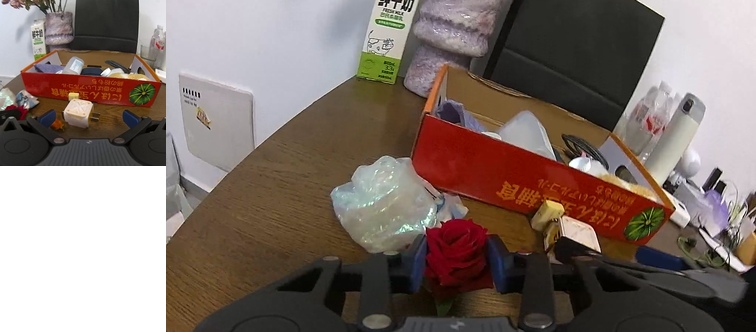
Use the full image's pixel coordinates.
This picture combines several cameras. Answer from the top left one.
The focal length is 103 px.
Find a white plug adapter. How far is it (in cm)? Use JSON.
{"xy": [79, 113], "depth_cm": 16.3}
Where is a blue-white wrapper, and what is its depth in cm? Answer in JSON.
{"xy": [25, 99], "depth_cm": 20.7}
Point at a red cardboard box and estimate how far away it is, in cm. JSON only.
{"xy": [89, 89], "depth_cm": 20.7}
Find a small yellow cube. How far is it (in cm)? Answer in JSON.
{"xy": [73, 96], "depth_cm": 20.4}
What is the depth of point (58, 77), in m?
0.201
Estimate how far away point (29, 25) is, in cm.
47.5
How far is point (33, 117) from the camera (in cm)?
8.7
